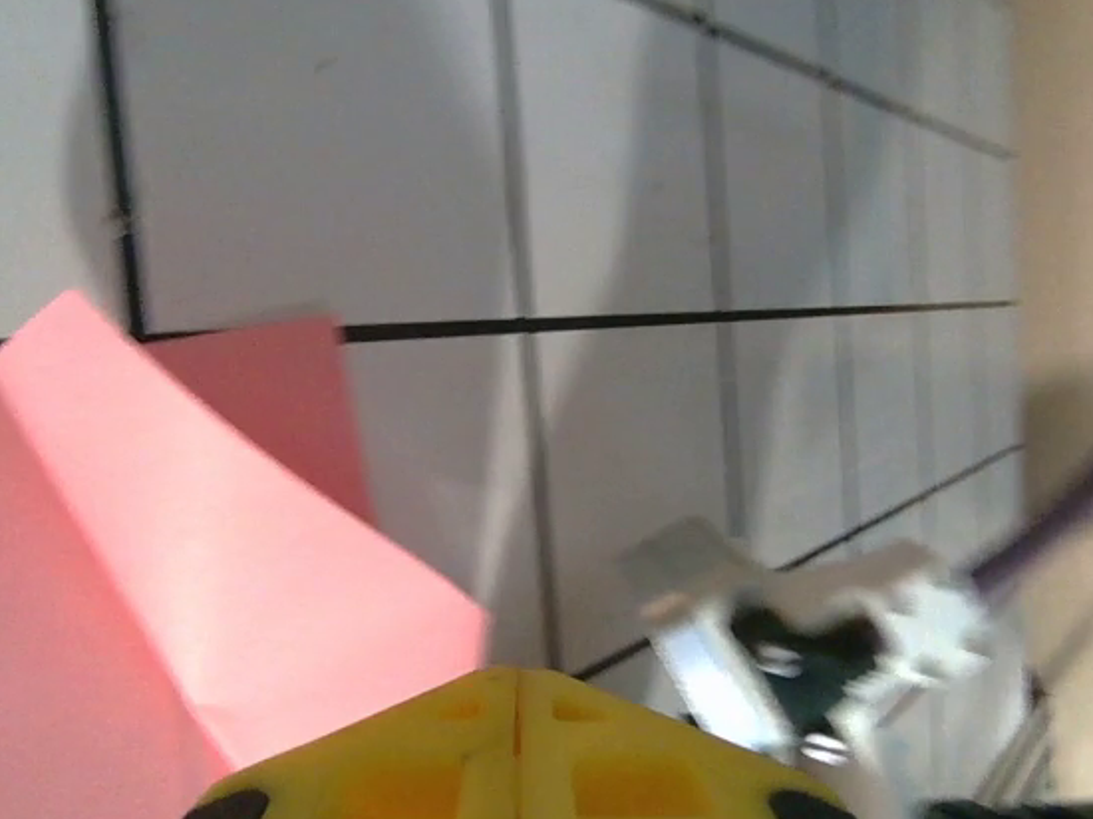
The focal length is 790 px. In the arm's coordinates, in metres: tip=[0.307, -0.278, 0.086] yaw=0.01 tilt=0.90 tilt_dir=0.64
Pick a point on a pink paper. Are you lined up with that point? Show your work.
Pink paper: pixel (122, 611)
Spot straight below the gripper: (231, 613)
Gap right in the picture ≈ -0.017 m
Gap up in the picture ≈ 0.002 m
Picture right, in the arm's axes = (cos(yaw), sin(yaw)) = (cos(0.01), sin(0.01)) = (1.000, 0.010)
Picture up, in the arm's axes = (-sin(yaw), cos(yaw)) = (-0.010, 1.000)
Move = gap right · picture right + gap up · picture up = -0.017 · (1.000, 0.010) + 0.002 · (-0.010, 1.000) = (-0.017, 0.002) m
Target = tip + move = (0.307, -0.278) + (-0.017, 0.002) = (0.290, -0.276) m
Length of the move = √((-0.017)² + 0.002²) = 0.017 m
Lined up (within 0.02 m)? 0.017 < 0.02, so yes
